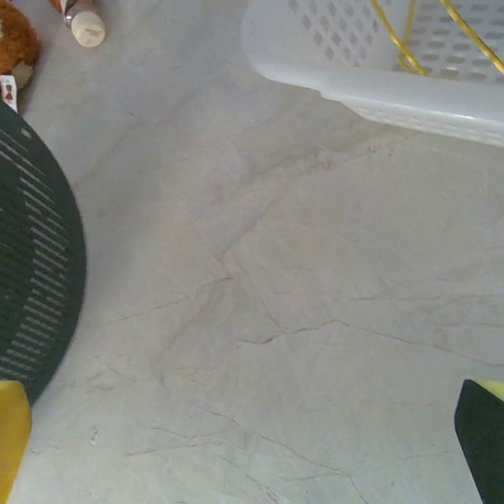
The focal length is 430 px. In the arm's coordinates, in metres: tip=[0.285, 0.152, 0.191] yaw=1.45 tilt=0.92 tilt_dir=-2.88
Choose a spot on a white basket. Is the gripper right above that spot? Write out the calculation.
White basket: at (313, 32)
Going straight down, the gripper lands at: (382, 405)
Error right in the picture ≈ -0.001 m
Error up in the picture ≈ 0.203 m
Picture right, in the arm's axes = (cos(yaw), sin(yaw)) = (cos(1.45), sin(1.45)) = (0.121, 0.993)
Picture up, in the arm's axes = (-sin(yaw), cos(yaw)) = (-0.993, 0.121)
Move = error right * picture right + error up * picture up = -0.001 * (0.121, 0.993) + 0.203 * (-0.993, 0.121) = (-0.202, 0.024) m
New position = tip + move = (0.285, 0.152) + (-0.202, 0.024) = (0.083, 0.176) m
Distance to move = sqrt((-0.202)^2 + 0.024^2) = 0.203 m
Lined up (within 0.02 m)? 0.203 >= 0.02, so no
